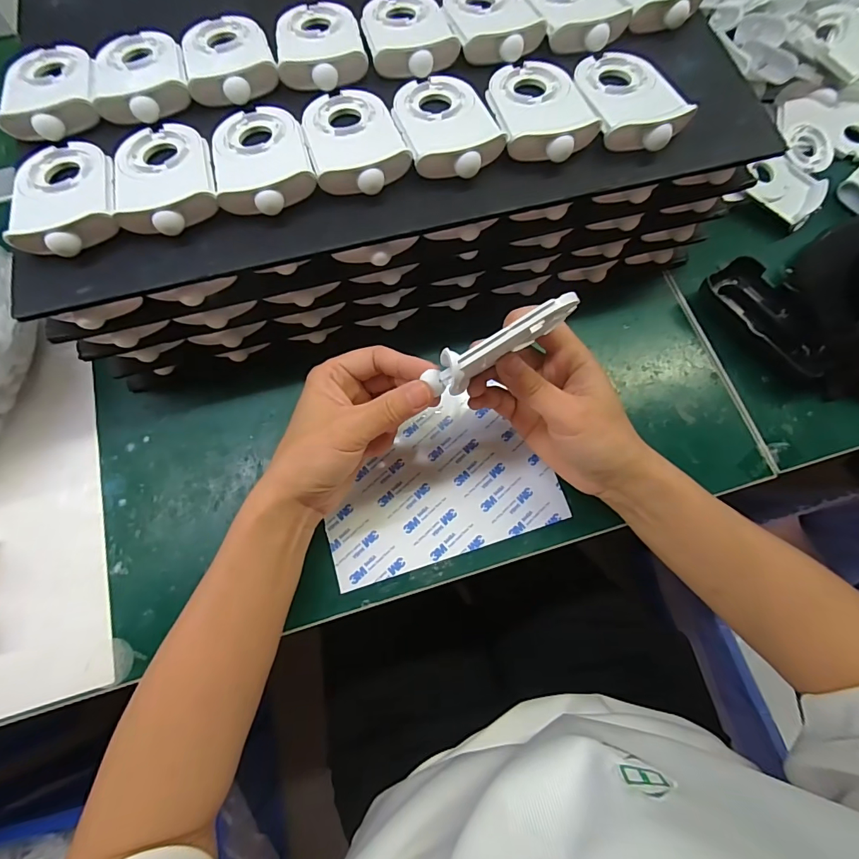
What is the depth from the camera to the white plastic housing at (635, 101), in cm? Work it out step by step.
Opposite edges: (580, 62), (668, 143)
Real size across the line of sight ≈ 7.8 cm
Size in the image = sqrt((668 - 580)^2 + (143 - 62)^2) = 120 px
Focal length ≈ 430 px
Depth = focal length * real size / size in the image = 430 * 7.8 / 120 = 27.9 cm
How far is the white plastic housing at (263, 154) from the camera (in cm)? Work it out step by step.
Opposite edges: (263, 106), (264, 215)
Real size across the line of sight ≈ 6.7 cm
Size in the image = sqrt((264 - 263)^2 + (215 - 106)^2) = 109 px
Depth = focal length * real size / size in the image = 430 * 6.7 / 109 = 26.4 cm
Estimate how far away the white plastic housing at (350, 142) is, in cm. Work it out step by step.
Opposite edges: (308, 150), (409, 151)
Real size across the line of sight ≈ 6.3 cm
Size in the image = sqrt((409 - 308)^2 + (151 - 150)^2) = 101 px
Depth = focal length * real size / size in the image = 430 * 6.3 / 101 = 26.8 cm
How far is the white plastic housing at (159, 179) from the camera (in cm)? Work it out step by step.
Opposite edges: (168, 123), (168, 236)
Real size across the line of sight ≈ 7.0 cm
Size in the image = 236 - 123 = 113 px
Depth = focal length * real size / size in the image = 430 * 7.0 / 113 = 26.6 cm
